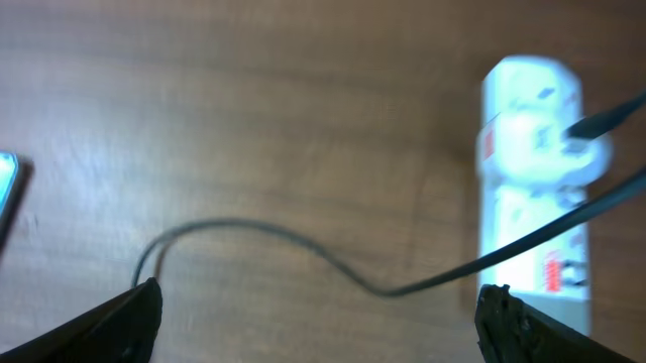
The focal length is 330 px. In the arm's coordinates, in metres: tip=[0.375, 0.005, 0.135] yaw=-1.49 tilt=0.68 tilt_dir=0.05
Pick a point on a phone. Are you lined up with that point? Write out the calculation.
Phone: pixel (18, 164)
Where the gripper would land if lowered straight down: (315, 279)
Gap right in the picture ~ -0.239 m
Gap up in the picture ~ 0.087 m
Picture right, in the arm's axes = (cos(yaw), sin(yaw)) = (cos(-1.49), sin(-1.49)) = (0.081, -0.997)
Picture up, in the arm's axes = (-sin(yaw), cos(yaw)) = (0.997, 0.081)
Move = gap right * picture right + gap up * picture up = -0.239 * (0.081, -0.997) + 0.087 * (0.997, 0.081) = (0.067, 0.245) m
Goal = tip + move = (0.375, 0.005) + (0.067, 0.245) = (0.442, 0.250) m
Length of the move = sqrt(0.067**2 + 0.245**2) = 0.254 m
Lined up (within 0.02 m)? 0.254 >= 0.02, so no
